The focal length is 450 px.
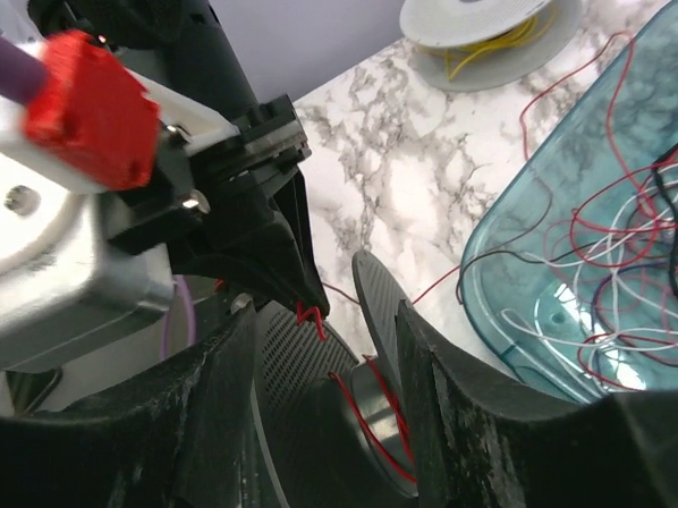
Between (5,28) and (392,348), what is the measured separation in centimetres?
37.3

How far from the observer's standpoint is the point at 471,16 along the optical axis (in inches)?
19.23

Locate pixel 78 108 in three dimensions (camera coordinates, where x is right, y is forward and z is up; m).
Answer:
(-0.038, 0.065, 0.021)

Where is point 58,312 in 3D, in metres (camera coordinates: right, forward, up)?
(-0.052, 0.082, -0.011)

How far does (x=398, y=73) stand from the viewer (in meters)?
0.61

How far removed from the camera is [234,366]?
116mm

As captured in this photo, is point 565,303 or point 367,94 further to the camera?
point 367,94

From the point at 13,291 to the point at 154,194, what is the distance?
3.0 centimetres

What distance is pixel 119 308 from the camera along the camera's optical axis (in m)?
0.09

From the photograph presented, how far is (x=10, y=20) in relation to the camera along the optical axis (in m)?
0.34

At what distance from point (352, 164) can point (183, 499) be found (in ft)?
1.66

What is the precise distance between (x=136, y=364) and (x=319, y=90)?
0.47m

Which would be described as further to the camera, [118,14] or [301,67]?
[301,67]

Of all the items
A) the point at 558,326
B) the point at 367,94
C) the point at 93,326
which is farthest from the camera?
the point at 367,94

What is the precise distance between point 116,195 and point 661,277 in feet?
1.20

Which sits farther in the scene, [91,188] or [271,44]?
[271,44]

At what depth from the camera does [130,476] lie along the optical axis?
0.06 m

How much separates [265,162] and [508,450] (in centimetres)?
11.9

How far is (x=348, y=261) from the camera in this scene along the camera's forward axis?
1.573 feet

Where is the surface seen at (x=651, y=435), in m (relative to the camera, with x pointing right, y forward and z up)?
(0.023, 0.032, -0.013)

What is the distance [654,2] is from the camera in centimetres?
46.1

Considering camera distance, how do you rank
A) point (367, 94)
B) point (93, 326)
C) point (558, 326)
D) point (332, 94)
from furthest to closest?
point (332, 94)
point (367, 94)
point (558, 326)
point (93, 326)

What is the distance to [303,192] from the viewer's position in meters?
0.23
